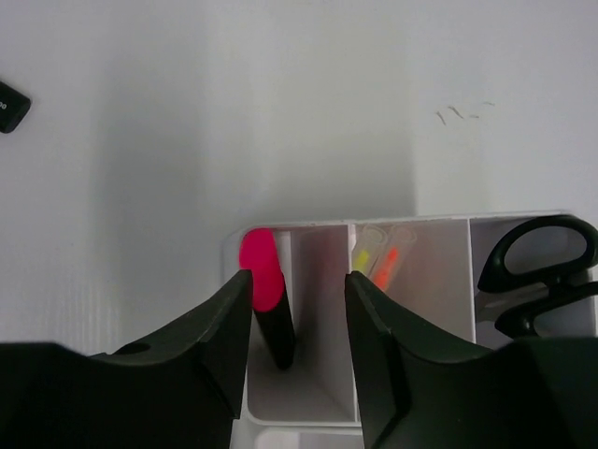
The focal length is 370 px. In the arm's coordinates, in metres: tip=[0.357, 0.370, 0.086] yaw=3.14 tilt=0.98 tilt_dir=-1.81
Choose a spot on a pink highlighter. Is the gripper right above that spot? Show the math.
Pink highlighter: at (258, 256)
Where the gripper would land: (279, 279)
Gap right in the image ≈ -0.011 m
Gap up in the image ≈ 0.011 m
Image right, in the arm's axes = (cos(yaw), sin(yaw)) = (cos(3.14), sin(3.14)) = (-1.000, 0.002)
Image up, in the arm's axes = (-sin(yaw), cos(yaw)) = (-0.002, -1.000)
Move = gap right × image right + gap up × image up = -0.011 × (-1.000, 0.002) + 0.011 × (-0.002, -1.000) = (0.011, -0.011) m
New position = tip + move = (0.357, 0.370) + (0.011, -0.011) = (0.368, 0.359) m
Length of the move = √(0.011² + (-0.011)²) = 0.016 m
Lined up (within 0.02 m)? 0.016 < 0.02, so yes
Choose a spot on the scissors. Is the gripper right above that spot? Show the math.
Scissors: at (514, 313)
Where the gripper would land: (279, 279)
Gap right in the image ≈ 0.112 m
Gap up in the image ≈ -0.019 m
Image right, in the arm's axes = (cos(yaw), sin(yaw)) = (cos(3.14), sin(3.14)) = (-1.000, 0.002)
Image up, in the arm's axes = (-sin(yaw), cos(yaw)) = (-0.002, -1.000)
Move = gap right × image right + gap up × image up = 0.112 × (-1.000, 0.002) + (-0.019) × (-0.002, -1.000) = (-0.112, 0.019) m
New position = tip + move = (0.357, 0.370) + (-0.112, 0.019) = (0.245, 0.389) m
Length of the move = √((-0.112)² + 0.019²) = 0.114 m
Lined up (within 0.02 m)? 0.114 ≥ 0.02, so no
